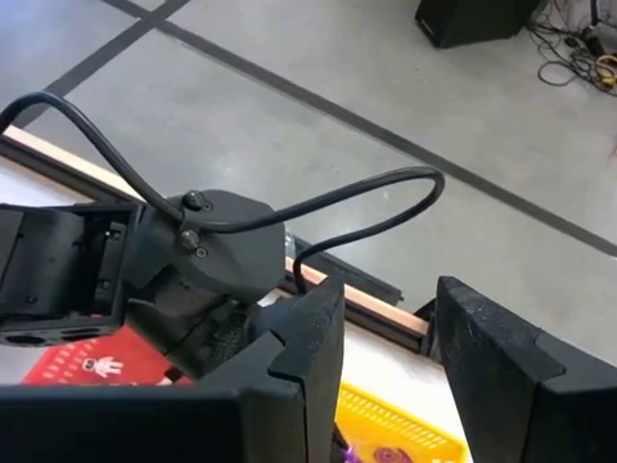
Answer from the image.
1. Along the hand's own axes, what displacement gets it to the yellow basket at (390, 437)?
2.0 centimeters right, 31.1 centimeters down, 24.7 centimeters forward.
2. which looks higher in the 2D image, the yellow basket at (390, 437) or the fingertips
The fingertips.
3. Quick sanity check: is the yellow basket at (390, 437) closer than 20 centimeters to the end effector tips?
Nope.
